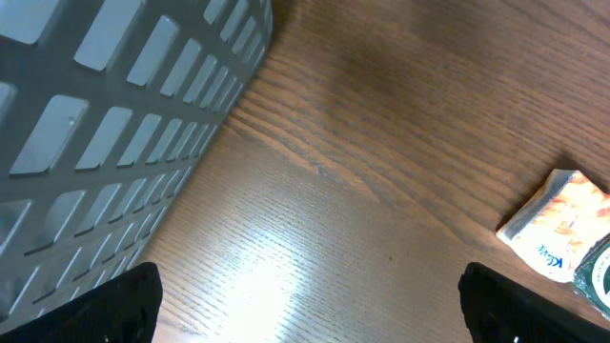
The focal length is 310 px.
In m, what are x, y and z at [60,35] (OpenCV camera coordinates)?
(-0.066, -0.037, 0.082)

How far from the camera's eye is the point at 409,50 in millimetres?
265

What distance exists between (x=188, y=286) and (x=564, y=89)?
1.219 ft

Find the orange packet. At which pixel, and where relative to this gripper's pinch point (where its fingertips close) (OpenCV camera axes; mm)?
[559,224], offset (192, 6, 137)

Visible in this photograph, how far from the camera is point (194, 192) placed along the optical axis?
0.929 feet

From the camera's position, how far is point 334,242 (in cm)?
27.4

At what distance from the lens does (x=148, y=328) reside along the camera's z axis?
9.1 centimetres

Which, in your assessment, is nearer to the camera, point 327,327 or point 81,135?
point 81,135

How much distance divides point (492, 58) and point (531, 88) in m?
0.04

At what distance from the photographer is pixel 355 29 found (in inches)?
10.57

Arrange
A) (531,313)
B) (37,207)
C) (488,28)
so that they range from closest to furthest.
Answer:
1. (531,313)
2. (37,207)
3. (488,28)

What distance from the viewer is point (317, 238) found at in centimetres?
27.5

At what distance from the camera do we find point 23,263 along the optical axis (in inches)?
4.69

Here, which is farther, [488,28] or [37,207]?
[488,28]

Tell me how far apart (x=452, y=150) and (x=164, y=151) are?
22.5 cm

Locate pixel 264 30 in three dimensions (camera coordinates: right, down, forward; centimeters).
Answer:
(-3.2, -10.6, 22.9)

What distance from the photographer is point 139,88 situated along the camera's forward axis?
0.419 ft

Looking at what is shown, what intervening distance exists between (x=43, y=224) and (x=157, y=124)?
68mm
